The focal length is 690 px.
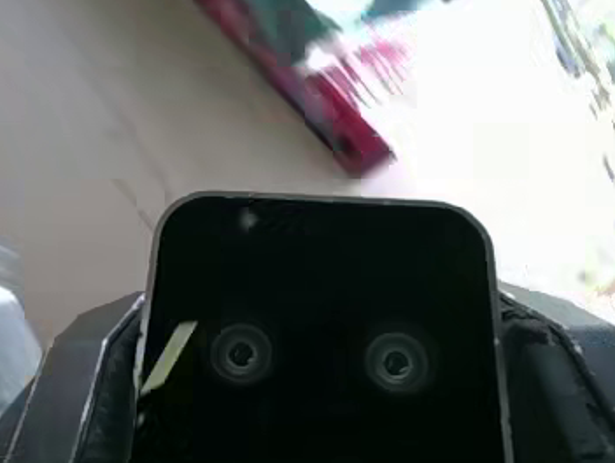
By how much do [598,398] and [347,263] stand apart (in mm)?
31

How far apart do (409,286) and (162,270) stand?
3.0 centimetres

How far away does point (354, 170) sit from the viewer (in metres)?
0.407

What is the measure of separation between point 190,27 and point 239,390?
324 millimetres

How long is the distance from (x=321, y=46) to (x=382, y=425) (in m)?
0.305

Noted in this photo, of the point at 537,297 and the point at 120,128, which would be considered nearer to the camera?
the point at 537,297

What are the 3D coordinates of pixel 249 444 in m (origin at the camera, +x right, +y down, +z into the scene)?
(-0.006, 0.024, 0.076)

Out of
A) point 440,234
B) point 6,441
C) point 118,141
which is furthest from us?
point 118,141

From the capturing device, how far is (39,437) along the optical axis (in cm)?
6.1

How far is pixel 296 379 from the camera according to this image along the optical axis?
7.9cm

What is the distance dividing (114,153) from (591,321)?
225 mm

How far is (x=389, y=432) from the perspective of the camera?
78 mm

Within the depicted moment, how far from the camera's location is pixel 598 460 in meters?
0.064

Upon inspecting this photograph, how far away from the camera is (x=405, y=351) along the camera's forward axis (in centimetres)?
8.1

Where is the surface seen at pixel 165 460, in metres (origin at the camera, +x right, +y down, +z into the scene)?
(-0.015, 0.025, 0.073)

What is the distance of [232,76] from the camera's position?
37.6 cm

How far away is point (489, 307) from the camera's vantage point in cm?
8.2

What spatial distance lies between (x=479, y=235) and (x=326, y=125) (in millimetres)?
320

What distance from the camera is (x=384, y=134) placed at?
1.303ft

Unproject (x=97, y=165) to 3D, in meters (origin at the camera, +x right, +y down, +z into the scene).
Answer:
(-0.080, -0.025, 0.260)

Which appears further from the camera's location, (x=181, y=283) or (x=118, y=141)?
(x=118, y=141)

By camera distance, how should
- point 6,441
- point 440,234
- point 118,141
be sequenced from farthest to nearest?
point 118,141
point 440,234
point 6,441
